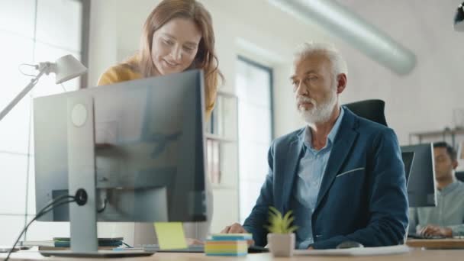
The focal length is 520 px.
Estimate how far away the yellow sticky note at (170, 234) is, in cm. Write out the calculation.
Edge pixels: (156, 236), (185, 236)
Physical span ≈ 6.8 cm
Apparent span = 185 − 156 = 29 px
Depth = focal length × physical span / apparent span = 520 × 6.8 / 29 = 121.9 cm
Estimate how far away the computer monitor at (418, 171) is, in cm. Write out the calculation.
Edge pixels: (417, 144), (422, 207)
Physical span ≈ 35.5 cm
Apparent span = √((422 − 417)² + (207 − 144)²) = 63 px
Depth = focal length × physical span / apparent span = 520 × 35.5 / 63 = 293.0 cm
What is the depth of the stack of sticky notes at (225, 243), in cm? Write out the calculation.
Edge pixels: (203, 246), (248, 245)
Physical span ≈ 10.6 cm
Apparent span = √((248 − 203)² + (246 − 245)²) = 45 px
Depth = focal length × physical span / apparent span = 520 × 10.6 / 45 = 122.5 cm
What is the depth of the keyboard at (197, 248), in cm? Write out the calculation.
Edge pixels: (143, 248), (268, 249)
Physical span ≈ 34.2 cm
Apparent span = √((268 − 143)² + (249 − 248)²) = 125 px
Depth = focal length × physical span / apparent span = 520 × 34.2 / 125 = 142.3 cm
